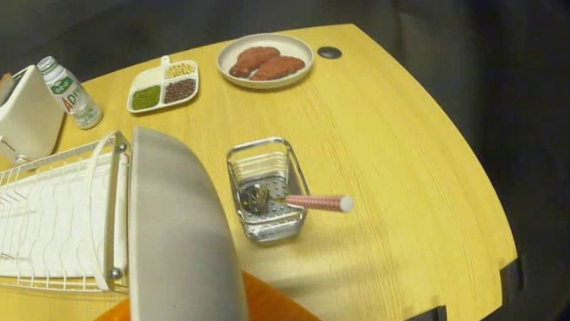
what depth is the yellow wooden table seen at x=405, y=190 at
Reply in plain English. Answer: 0.365 m from the camera.
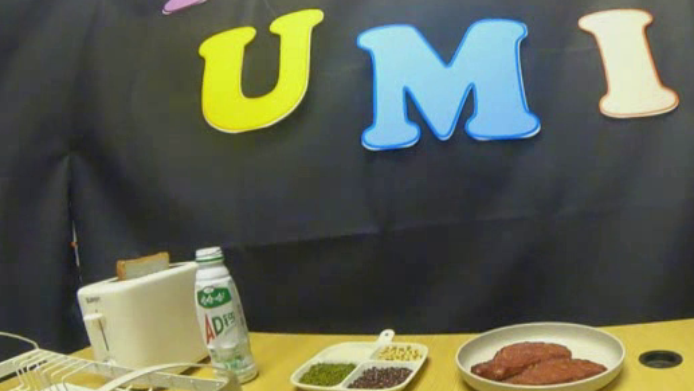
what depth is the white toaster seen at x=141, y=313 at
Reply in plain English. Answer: 0.518 m from the camera.
